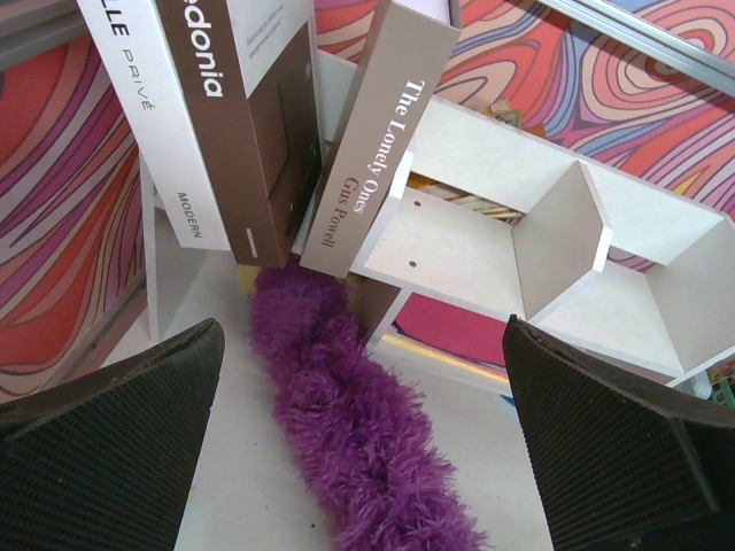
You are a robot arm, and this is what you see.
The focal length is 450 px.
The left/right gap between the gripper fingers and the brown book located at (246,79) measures seven centimetres to the left.
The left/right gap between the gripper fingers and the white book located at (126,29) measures thirteen centimetres to the left.
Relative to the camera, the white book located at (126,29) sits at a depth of twenty-four centimetres.
